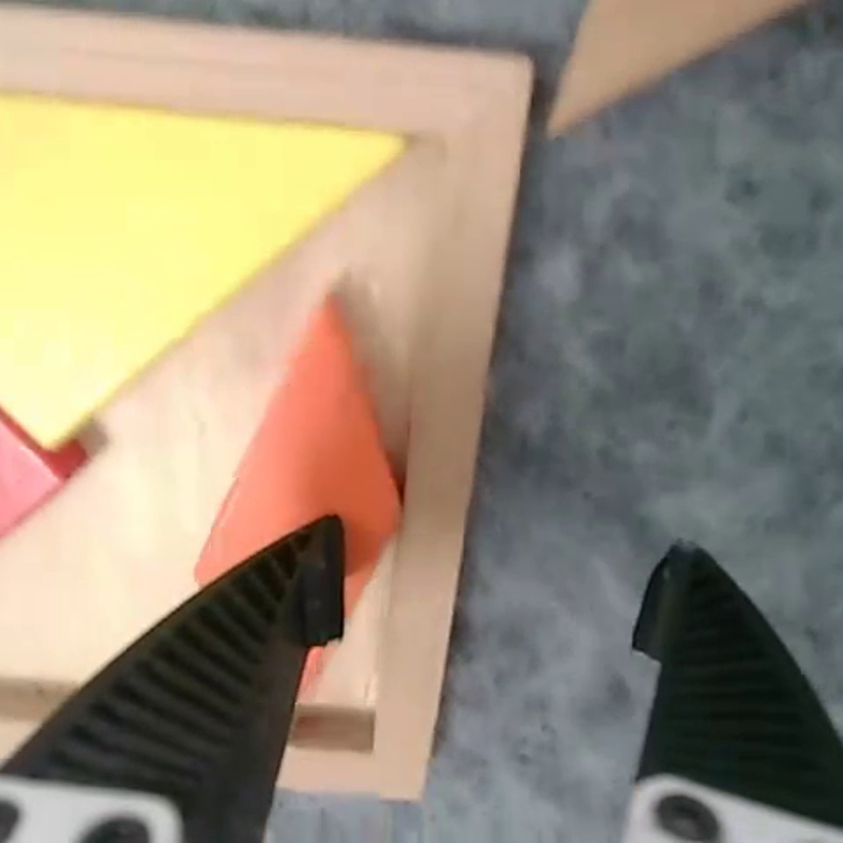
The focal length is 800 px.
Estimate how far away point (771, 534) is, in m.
0.125
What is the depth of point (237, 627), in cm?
10.0
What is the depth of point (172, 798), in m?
0.077
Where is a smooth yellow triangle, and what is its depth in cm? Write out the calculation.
Pixel: (57, 237)
Edge pixels: (78, 426), (110, 107)
Apparent span = √((110 - 78)² + (426 - 107)²) = 321 px
True span ≈ 4.5 cm
Depth = focal length · true span / apparent span = 800 · 4.5 / 321 = 11.2 cm
